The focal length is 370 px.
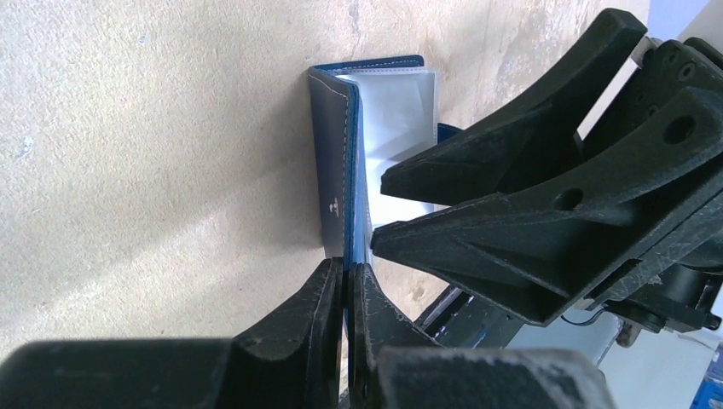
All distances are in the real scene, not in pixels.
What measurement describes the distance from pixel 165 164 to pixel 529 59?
0.290 meters

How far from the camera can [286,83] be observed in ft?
0.584

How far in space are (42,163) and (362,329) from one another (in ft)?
0.430

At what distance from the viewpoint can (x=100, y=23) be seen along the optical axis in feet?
0.417

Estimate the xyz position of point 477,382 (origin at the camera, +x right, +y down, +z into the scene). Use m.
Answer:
(0.009, 0.015, 0.031)

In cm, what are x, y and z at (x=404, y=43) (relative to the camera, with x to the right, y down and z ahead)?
(2.2, -9.8, 21.7)

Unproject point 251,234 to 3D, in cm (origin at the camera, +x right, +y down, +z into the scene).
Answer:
(-6.0, 1.4, 18.9)

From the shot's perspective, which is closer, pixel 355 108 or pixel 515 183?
pixel 355 108

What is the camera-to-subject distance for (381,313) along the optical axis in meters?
0.088

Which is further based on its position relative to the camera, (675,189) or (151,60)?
(151,60)

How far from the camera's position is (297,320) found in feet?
0.274

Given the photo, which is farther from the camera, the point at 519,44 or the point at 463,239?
the point at 519,44

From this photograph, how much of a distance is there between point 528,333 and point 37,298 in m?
0.497

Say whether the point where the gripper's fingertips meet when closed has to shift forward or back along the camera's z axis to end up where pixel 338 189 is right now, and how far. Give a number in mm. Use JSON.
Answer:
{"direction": "forward", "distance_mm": 28}

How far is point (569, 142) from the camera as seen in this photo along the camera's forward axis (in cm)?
16.6

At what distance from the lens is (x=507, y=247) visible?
0.142m

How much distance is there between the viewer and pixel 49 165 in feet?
0.425

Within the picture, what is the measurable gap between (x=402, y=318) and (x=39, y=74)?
0.466 feet

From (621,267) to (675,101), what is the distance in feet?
0.210

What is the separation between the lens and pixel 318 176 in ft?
0.663

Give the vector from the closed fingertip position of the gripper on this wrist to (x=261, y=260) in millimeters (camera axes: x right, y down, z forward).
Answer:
(-49, 4, 49)

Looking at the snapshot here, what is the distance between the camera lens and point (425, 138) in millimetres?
242

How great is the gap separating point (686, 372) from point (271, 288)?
10.513 feet

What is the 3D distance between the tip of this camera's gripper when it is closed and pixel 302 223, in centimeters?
6.8

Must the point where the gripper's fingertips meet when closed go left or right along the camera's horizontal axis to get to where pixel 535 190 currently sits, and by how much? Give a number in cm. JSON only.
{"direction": "right", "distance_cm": 6.7}

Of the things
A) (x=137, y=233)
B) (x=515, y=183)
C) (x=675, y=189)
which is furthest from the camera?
(x=515, y=183)

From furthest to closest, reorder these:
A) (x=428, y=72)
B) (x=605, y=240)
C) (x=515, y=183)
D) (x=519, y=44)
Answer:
(x=519, y=44) > (x=428, y=72) > (x=515, y=183) > (x=605, y=240)
